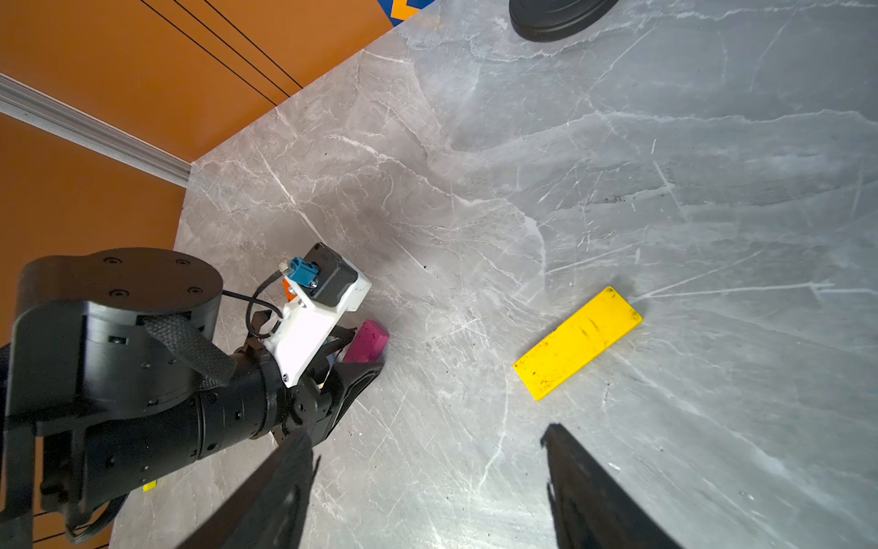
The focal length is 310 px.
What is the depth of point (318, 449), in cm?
33.3
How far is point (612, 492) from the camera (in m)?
0.067
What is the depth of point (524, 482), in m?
0.229
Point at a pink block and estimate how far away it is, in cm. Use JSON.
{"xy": [370, 340], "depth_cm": 31.4}
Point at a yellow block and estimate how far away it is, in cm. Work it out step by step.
Pixel: (599, 325)
Edges: (524, 382), (627, 302)
Apparent size = √((627 - 524)² + (382 - 302)²) = 130 px
Real size ≈ 8.9 cm
Depth = focal length × real size / apparent size = 310 × 8.9 / 130 = 21.2 cm
